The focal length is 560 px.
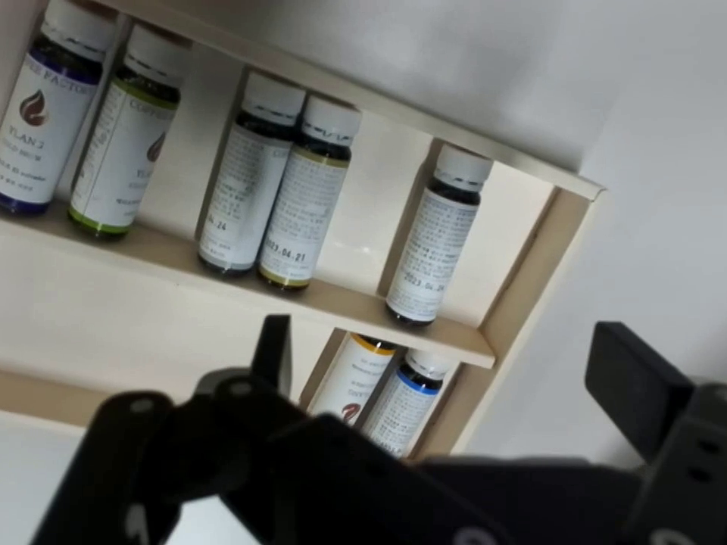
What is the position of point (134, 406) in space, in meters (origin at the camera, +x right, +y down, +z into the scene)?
(-0.043, 0.026, 0.103)

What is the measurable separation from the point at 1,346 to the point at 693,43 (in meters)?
0.328

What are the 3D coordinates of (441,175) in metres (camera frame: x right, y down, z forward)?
(0.032, -0.040, 0.230)

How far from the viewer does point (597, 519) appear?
8.6 centimetres

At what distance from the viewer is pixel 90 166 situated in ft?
0.660

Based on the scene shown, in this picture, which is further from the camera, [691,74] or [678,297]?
[678,297]

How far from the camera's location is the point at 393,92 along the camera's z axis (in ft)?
0.749

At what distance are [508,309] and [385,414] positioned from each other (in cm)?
7.8

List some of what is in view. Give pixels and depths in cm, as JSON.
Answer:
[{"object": "pale tray", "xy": [56, 294], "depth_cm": 23.9}]

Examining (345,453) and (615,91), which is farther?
(615,91)

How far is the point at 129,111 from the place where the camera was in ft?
0.633

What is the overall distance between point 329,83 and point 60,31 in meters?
0.091

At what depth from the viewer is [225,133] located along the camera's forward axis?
0.735 feet

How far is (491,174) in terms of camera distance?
0.809ft

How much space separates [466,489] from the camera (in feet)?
0.294

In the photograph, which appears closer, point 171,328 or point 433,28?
point 433,28

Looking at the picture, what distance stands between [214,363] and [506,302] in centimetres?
14.3

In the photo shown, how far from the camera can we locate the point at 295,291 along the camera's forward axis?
0.239m
